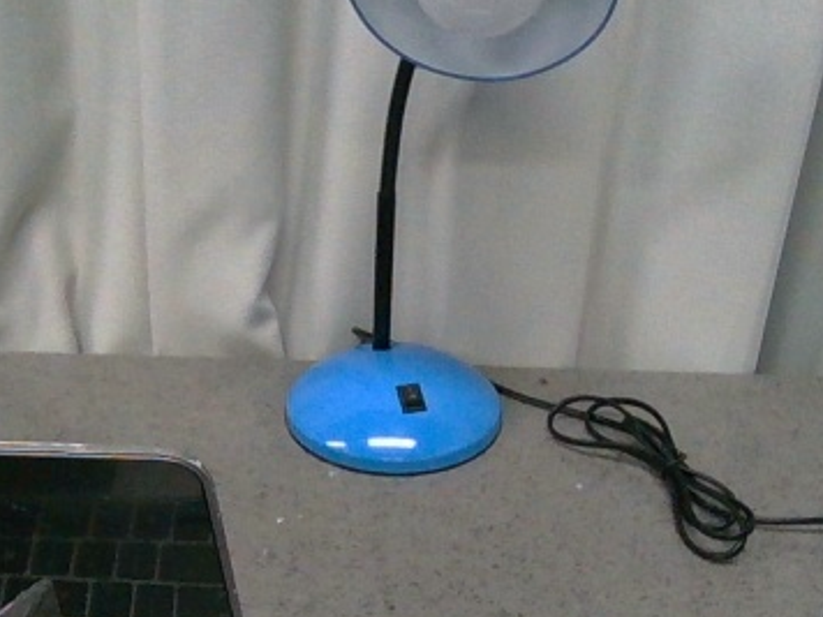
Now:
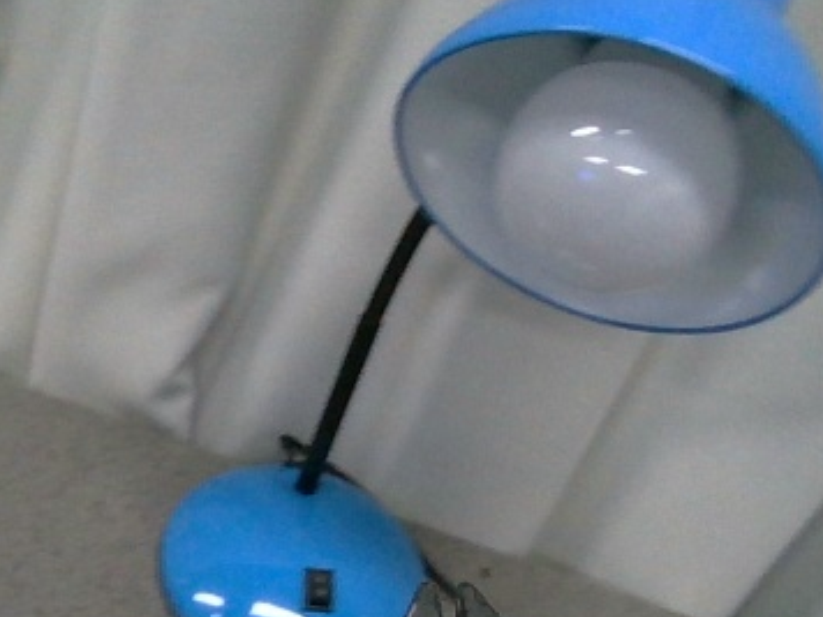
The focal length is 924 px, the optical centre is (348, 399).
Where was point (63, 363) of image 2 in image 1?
[175, 320]
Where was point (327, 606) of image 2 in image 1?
[421, 405]
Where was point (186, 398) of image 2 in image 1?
[273, 322]
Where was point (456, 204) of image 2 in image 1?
[401, 28]
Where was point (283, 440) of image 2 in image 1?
[355, 332]
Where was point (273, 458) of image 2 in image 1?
[351, 344]
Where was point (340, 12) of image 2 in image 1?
out of view
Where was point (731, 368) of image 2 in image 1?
[670, 151]
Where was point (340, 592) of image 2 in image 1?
[429, 394]
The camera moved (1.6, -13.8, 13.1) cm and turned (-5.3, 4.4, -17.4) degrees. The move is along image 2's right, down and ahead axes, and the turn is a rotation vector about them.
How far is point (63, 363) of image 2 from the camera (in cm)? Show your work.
Same point in image 1: (175, 320)
Lens distortion: small
Corrected for the turn = (175, 320) rotated by (5.3, -4.4, 17.4) degrees = (144, 171)
Parallax in y = 171 - 363 = -192 px
Pixels from centre = 171 - 399 = -228 px
Depth = (focal length · move down - pixels from centre · move ahead) / parallax = (924 · (-13.8) - (-228) · 13.1) / (-192) = (-12751.2 - (-2986.8)) / (-192) = -9764.4 / (-192) = 50.9 cm
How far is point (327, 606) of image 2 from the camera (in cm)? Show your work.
Same point in image 1: (421, 405)
Lens distortion: small
Corrected for the turn = (421, 405) rotated by (5.3, -4.4, 17.4) degrees = (359, 332)
Parallax in y = 332 - 606 = -274 px
Pixels from centre = 332 - 399 = -67 px
Depth = (focal length · move down - pixels from centre · move ahead) / parallax = (924 · (-13.8) - (-67) · 13.1) / (-274) = (-12751.2 - (-877.7)) / (-274) = -11873.5 / (-274) = 43.3 cm
